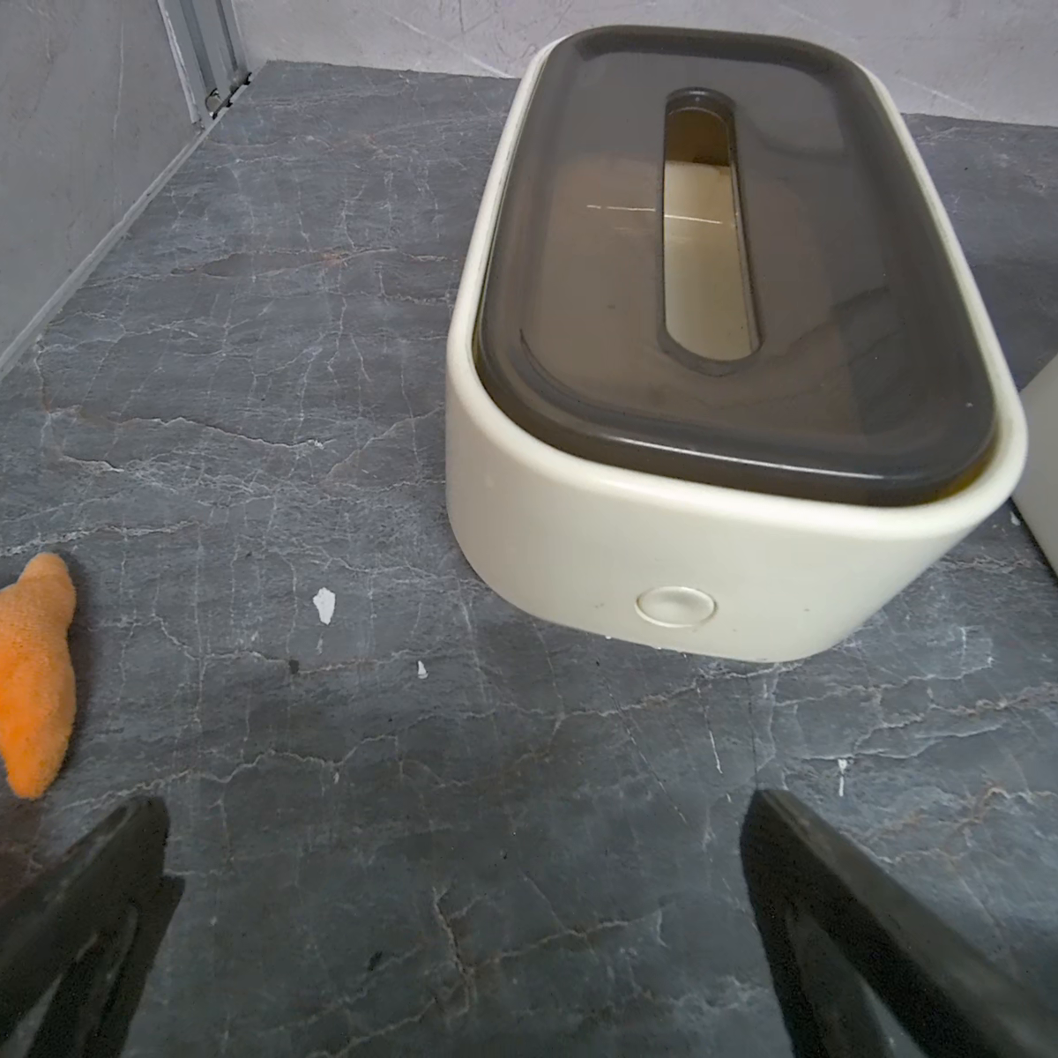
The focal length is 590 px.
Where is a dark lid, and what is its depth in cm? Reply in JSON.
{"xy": [797, 380], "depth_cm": 12.4}
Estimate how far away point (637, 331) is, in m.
0.13
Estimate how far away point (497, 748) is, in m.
0.15
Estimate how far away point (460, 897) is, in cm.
13.3
